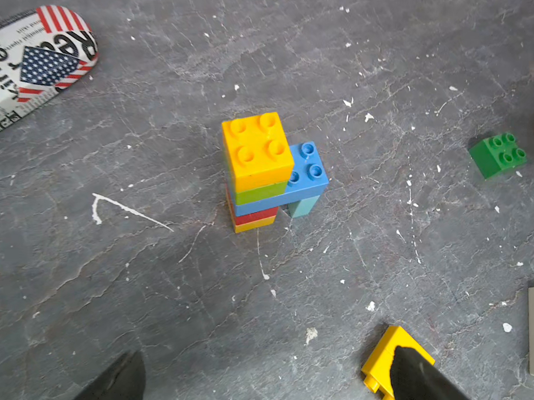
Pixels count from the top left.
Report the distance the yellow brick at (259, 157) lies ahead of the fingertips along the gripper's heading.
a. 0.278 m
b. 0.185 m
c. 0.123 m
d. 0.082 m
d
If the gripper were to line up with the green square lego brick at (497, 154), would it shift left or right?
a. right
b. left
a
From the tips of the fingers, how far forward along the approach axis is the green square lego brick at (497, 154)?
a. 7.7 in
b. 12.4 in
a
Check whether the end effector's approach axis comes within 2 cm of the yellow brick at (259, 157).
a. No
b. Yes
a
